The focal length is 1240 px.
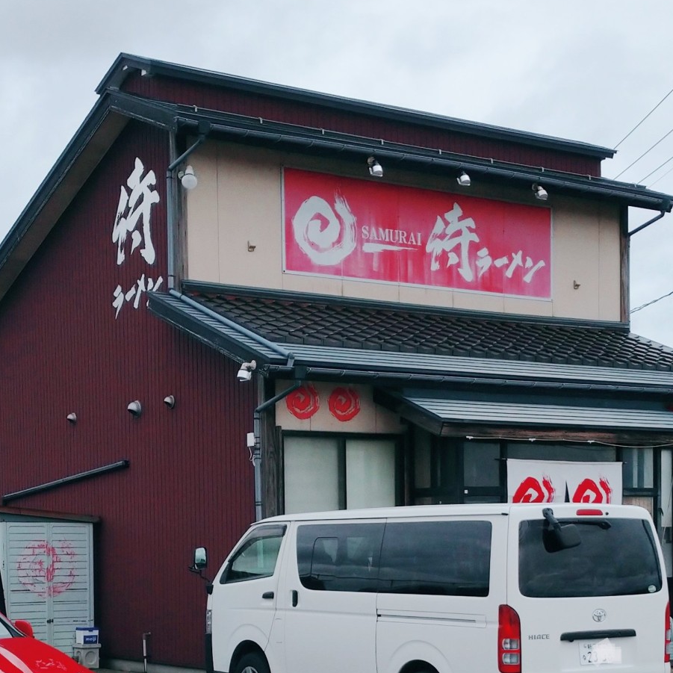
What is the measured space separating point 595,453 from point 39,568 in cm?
771

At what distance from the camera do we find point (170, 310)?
15726mm

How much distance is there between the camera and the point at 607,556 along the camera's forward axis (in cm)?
999

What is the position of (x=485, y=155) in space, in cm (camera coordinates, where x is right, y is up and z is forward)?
(250, 303, 2069)

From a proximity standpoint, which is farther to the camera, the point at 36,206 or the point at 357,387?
the point at 36,206

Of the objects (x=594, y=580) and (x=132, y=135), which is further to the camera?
(x=132, y=135)

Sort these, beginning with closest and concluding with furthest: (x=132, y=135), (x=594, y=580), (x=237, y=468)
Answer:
1. (x=594, y=580)
2. (x=237, y=468)
3. (x=132, y=135)

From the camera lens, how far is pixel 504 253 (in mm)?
19630

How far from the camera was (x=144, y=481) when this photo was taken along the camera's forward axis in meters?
17.4

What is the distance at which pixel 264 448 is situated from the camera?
14901mm

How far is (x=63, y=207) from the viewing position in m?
20.4

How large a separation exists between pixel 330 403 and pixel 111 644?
529 cm

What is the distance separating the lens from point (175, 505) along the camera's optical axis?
655 inches

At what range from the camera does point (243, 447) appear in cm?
1531

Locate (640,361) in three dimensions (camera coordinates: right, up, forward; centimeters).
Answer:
(452, -37, 1841)

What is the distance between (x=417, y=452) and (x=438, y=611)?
624cm

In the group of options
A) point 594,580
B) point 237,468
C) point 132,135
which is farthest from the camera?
point 132,135

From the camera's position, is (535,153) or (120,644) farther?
(535,153)

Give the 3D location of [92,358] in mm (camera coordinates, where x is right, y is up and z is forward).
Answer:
(-3763, -346, 19075)

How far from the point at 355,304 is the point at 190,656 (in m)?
5.43

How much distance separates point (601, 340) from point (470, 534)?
10.3m

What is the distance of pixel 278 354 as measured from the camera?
1422 cm

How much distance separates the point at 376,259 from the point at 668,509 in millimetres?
5474
